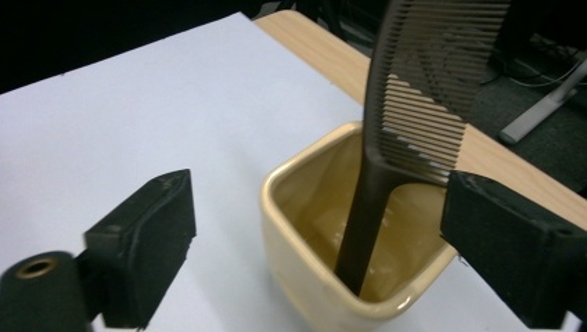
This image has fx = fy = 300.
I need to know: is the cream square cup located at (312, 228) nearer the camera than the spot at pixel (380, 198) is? No.
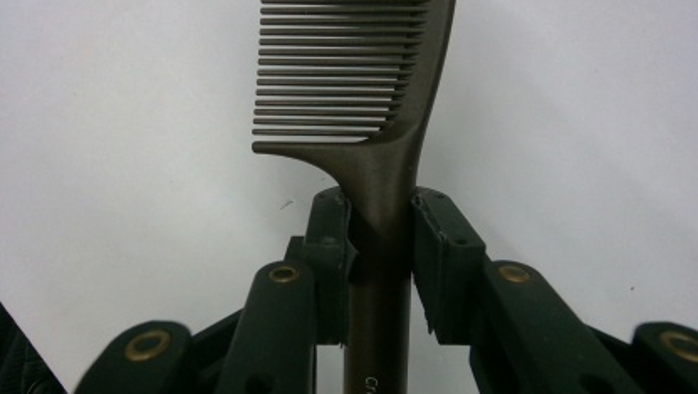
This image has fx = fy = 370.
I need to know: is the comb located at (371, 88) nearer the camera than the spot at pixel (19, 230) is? Yes.
